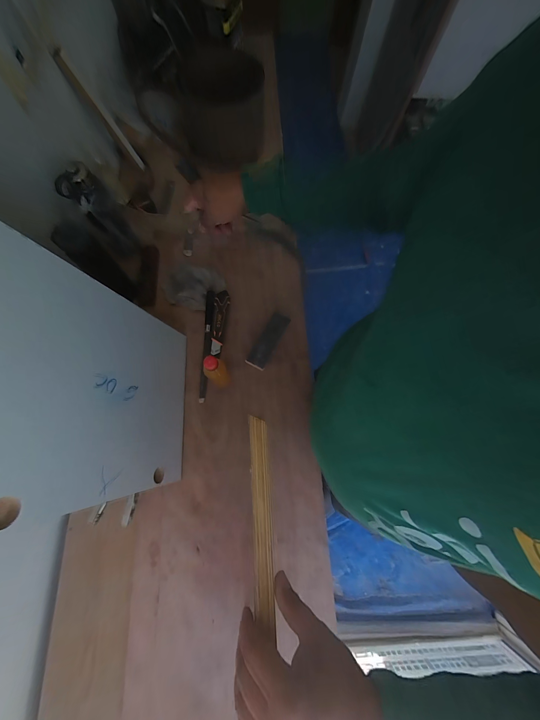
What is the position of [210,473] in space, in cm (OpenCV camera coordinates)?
(-15.0, 28.8, 65.5)

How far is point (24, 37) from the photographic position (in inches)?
21.03

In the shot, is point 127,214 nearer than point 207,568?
No

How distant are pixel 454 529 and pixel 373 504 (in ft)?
0.30

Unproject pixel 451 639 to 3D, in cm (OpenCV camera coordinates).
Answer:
(74.4, 114.7, 105.7)

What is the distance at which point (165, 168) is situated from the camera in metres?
0.93

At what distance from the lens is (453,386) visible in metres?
0.18

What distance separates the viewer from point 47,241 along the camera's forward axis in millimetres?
576

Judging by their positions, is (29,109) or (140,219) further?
(140,219)

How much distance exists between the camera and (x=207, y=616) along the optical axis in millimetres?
574

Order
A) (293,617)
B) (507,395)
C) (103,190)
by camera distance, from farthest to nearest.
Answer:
(103,190), (293,617), (507,395)

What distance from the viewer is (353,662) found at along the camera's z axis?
22.5 centimetres

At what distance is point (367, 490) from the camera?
0.889ft

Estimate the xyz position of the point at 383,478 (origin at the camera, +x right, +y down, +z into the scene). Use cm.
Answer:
(10.8, 11.2, 24.4)

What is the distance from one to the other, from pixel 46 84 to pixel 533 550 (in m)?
1.11

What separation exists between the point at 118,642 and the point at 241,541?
1.101ft

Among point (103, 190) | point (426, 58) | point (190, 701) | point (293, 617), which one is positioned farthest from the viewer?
point (426, 58)

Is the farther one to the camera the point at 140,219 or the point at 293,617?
the point at 140,219

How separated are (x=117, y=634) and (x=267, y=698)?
0.62 metres

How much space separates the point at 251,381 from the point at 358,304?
3.411ft

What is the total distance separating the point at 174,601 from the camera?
0.57m

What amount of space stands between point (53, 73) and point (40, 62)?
0.132 ft

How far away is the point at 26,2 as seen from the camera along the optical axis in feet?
1.75
